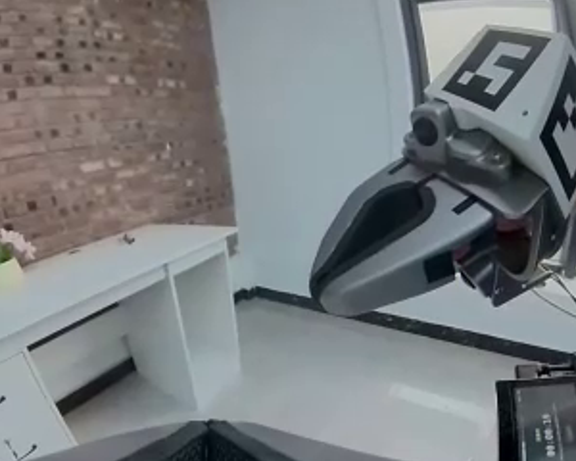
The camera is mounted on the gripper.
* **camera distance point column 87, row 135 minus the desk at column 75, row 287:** 470 millimetres
